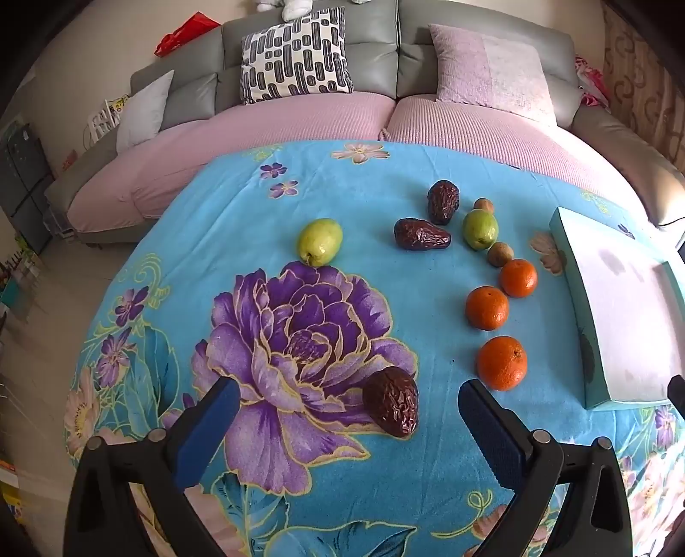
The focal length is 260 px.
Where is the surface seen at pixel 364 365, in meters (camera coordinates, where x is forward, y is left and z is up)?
(0.184, -0.012, -0.045)

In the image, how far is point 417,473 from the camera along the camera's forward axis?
0.138 metres

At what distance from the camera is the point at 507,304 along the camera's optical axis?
0.177m

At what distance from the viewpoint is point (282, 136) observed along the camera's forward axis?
470 mm

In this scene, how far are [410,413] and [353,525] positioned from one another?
83mm

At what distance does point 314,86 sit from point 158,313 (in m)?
0.810

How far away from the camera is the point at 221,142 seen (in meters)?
0.506

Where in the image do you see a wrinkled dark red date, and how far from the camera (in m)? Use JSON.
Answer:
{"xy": [392, 404], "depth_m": 0.145}

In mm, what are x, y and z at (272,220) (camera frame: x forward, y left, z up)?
(281, 85, 92)

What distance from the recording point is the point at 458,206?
266mm

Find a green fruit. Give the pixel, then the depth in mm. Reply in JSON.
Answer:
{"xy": [319, 242], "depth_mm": 224}

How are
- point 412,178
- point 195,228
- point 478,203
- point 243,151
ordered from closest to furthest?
1. point 478,203
2. point 195,228
3. point 412,178
4. point 243,151

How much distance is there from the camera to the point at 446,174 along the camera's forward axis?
0.317 meters

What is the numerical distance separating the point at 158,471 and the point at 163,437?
1.6 cm

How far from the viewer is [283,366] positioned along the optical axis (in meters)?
0.186

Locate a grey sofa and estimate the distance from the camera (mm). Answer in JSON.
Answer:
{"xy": [299, 124], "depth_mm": 482}

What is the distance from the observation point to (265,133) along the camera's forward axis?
48.3 centimetres

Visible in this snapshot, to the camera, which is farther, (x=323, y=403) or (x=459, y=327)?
(x=459, y=327)

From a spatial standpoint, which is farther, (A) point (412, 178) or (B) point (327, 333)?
(A) point (412, 178)

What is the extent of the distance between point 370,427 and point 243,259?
19.6 cm
